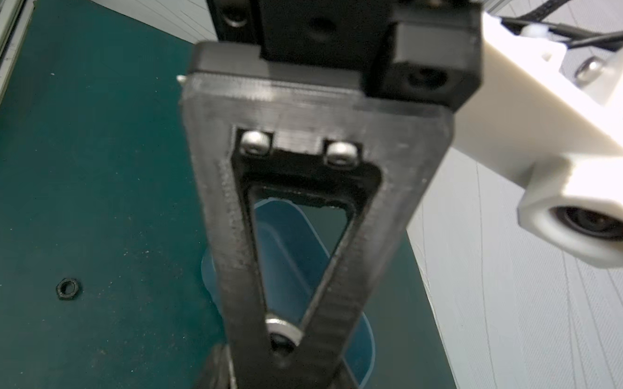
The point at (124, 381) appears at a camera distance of 295 mm.
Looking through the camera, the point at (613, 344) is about 500 mm away.
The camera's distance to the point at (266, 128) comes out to 61 mm.
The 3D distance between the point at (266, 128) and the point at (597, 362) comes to 643 mm.
